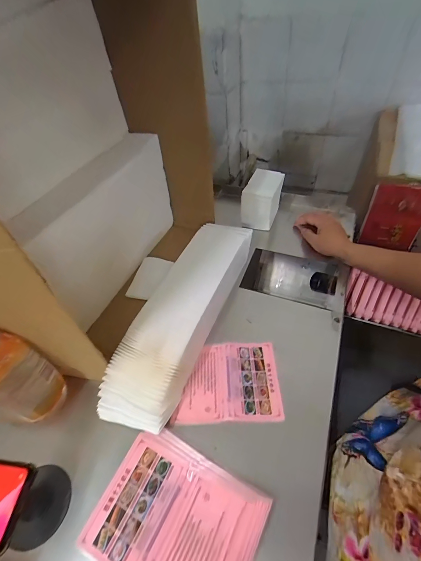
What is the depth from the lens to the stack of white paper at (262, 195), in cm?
65.4
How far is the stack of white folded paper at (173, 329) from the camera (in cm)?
48.3
